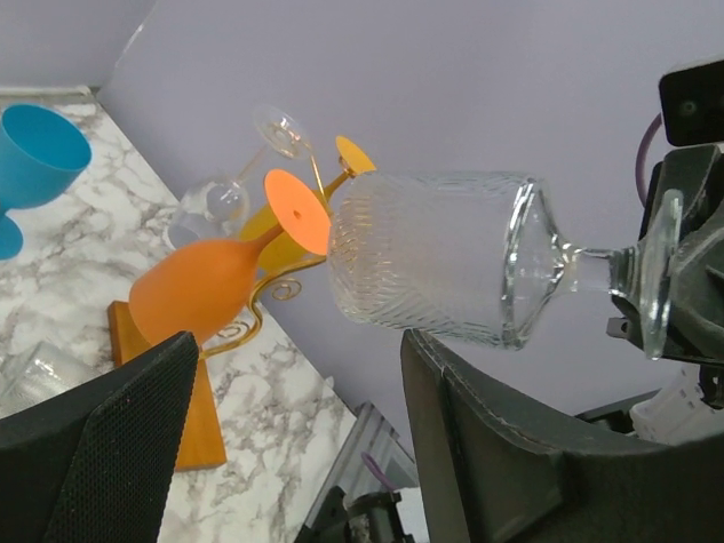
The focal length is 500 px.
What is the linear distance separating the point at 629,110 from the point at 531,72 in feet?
0.43

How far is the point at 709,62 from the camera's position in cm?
26.2

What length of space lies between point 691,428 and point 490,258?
0.39 metres

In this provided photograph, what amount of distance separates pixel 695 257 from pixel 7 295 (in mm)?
600

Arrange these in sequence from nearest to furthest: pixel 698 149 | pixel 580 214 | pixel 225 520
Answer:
pixel 698 149, pixel 225 520, pixel 580 214

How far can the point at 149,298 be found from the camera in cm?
39.9

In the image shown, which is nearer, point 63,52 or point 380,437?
point 63,52

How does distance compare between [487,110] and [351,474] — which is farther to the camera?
[351,474]

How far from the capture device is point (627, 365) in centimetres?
75.9

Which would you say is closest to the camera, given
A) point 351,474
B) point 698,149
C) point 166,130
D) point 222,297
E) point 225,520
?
point 698,149

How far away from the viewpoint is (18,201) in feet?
1.56

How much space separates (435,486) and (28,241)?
0.62 metres

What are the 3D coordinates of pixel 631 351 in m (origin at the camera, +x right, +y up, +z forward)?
(0.392, -0.117, 0.751)

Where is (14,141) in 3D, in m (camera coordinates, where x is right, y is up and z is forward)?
(-0.342, 0.129, 0.458)

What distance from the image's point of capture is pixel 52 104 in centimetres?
73.2

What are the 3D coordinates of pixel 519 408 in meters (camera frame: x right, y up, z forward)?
(0.027, -0.024, 0.088)

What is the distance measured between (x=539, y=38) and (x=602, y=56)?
0.262ft

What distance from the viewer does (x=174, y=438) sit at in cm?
12.1

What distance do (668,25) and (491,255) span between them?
62.4 centimetres

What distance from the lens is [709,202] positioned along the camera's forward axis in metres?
0.23

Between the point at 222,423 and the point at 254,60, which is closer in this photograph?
the point at 222,423

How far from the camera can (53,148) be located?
48.8 cm

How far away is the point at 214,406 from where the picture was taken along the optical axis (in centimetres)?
61.5
